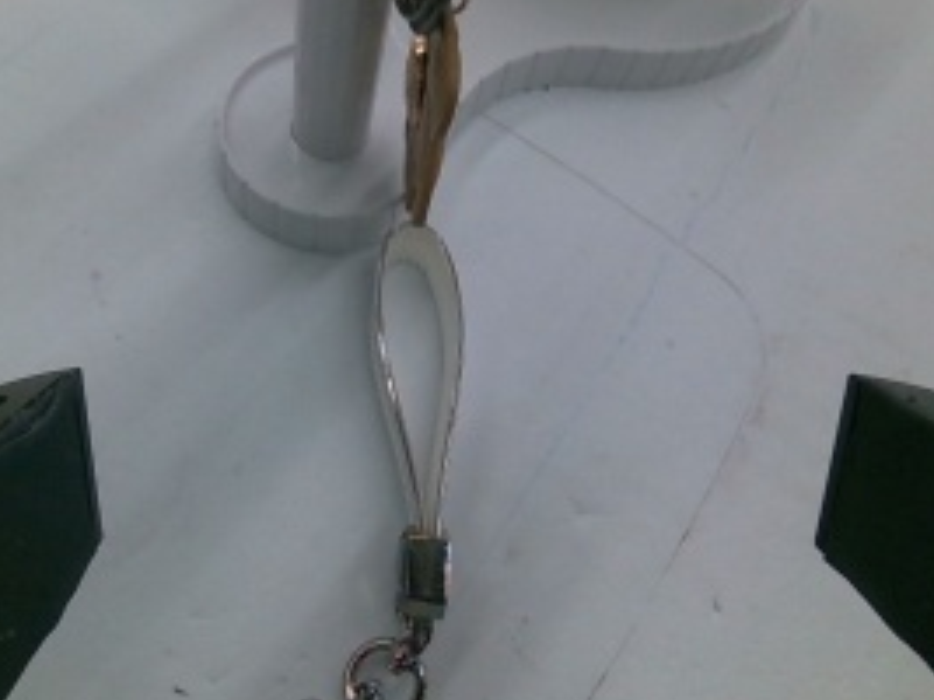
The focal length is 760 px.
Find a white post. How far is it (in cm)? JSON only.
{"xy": [337, 36], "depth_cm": 15.6}
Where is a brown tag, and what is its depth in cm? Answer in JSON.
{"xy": [428, 96], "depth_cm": 15.6}
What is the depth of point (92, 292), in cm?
18.3
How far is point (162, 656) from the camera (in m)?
0.155
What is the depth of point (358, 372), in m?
0.184
